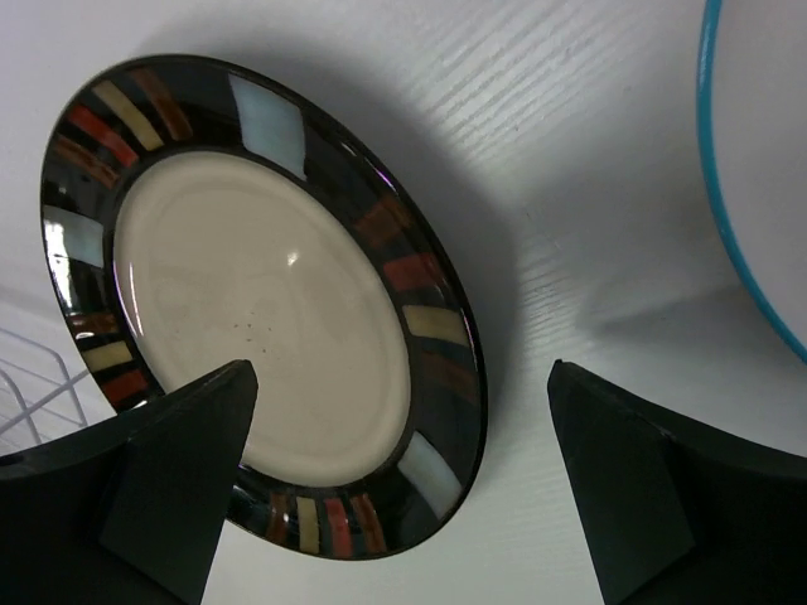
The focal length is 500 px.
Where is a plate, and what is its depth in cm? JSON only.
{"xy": [222, 226], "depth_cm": 20.3}
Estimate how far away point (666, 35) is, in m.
0.114
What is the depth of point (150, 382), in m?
0.261
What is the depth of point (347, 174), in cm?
14.8
